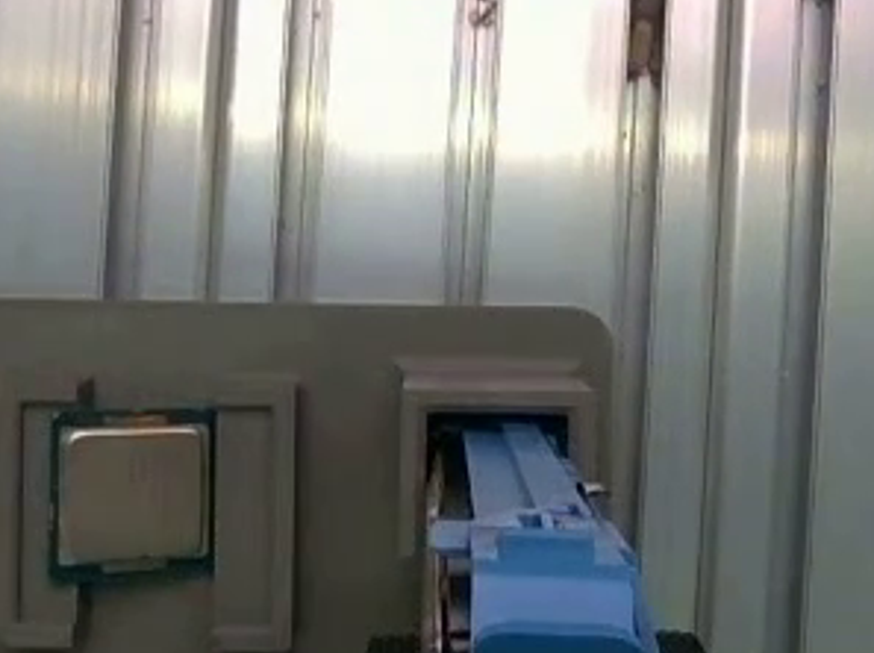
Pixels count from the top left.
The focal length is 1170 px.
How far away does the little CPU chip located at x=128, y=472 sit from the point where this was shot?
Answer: It's roughly 25.4 cm from the lens.
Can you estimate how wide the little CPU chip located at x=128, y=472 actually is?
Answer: Best guess: 3.3 cm.
